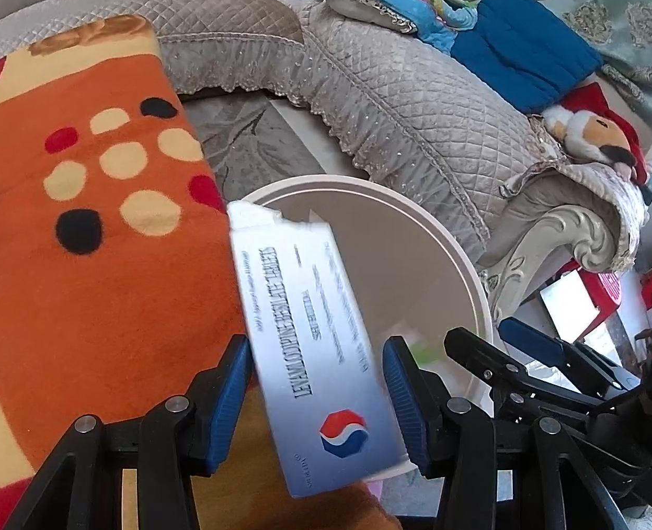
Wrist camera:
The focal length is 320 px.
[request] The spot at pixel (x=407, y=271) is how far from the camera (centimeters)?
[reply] ~34.9cm
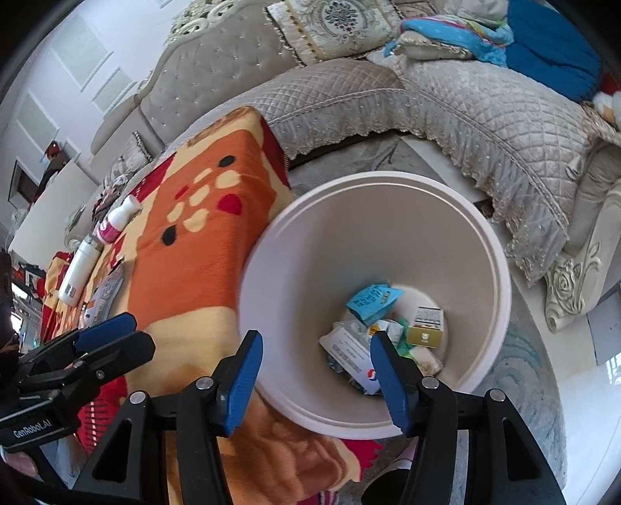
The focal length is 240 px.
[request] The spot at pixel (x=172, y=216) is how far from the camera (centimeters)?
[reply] ~25.0cm
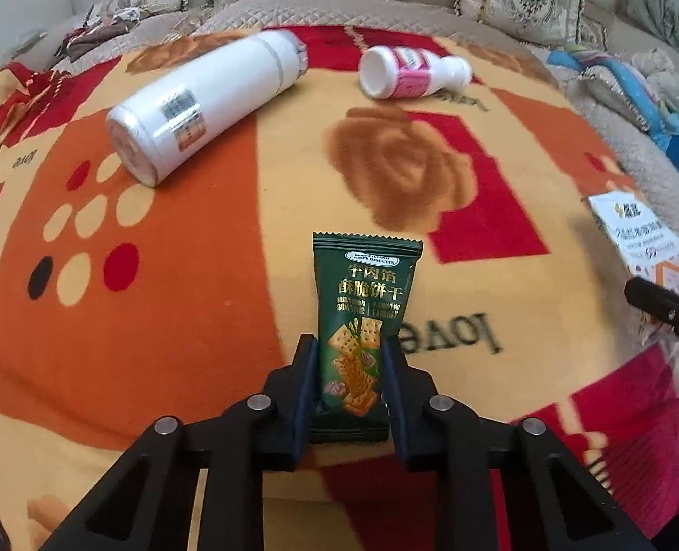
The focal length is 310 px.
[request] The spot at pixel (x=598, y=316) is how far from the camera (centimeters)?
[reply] ~15.2cm
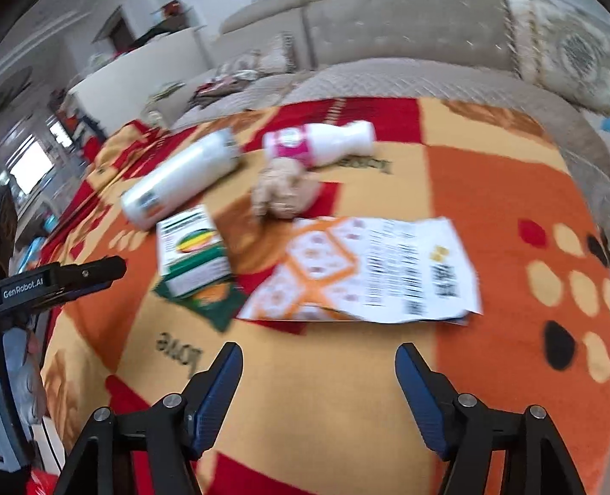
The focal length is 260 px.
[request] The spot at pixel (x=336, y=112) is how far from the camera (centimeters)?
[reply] ~37.9cm
